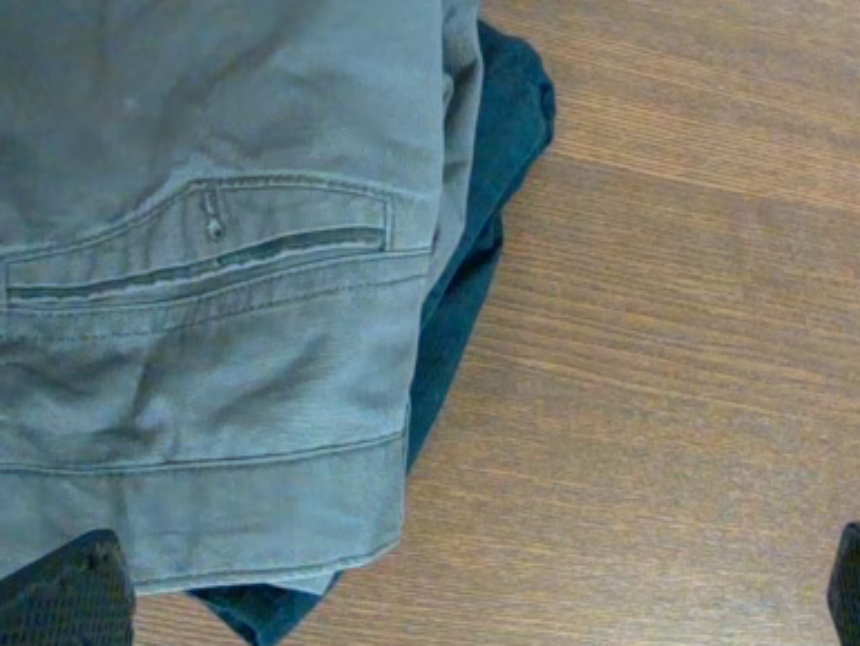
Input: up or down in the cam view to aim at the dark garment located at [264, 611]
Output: Down
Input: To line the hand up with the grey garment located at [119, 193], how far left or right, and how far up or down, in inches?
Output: Left 4.8 inches, then up 0.1 inches
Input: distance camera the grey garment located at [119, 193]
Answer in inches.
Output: 9.4 inches
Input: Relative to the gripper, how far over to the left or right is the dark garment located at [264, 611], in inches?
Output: Left 3.1 inches
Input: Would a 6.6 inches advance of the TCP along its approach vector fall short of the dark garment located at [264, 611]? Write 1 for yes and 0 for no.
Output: 0
